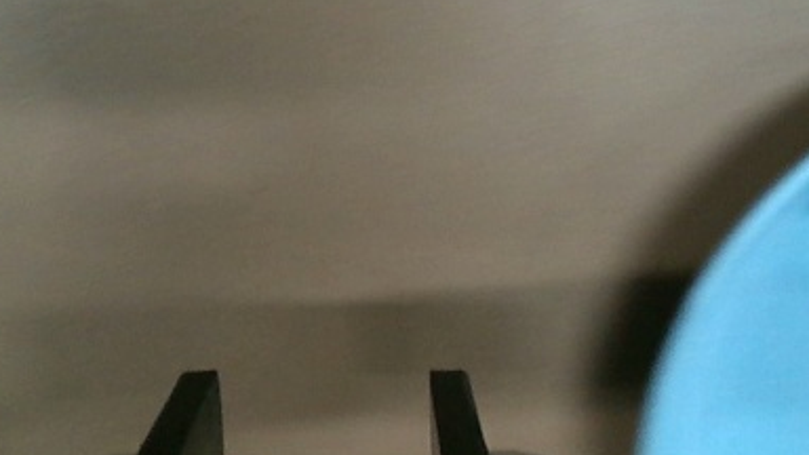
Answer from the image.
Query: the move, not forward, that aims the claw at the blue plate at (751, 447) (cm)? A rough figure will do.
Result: 10 cm right, 2 cm down
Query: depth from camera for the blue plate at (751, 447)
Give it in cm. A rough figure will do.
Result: approximately 19 cm
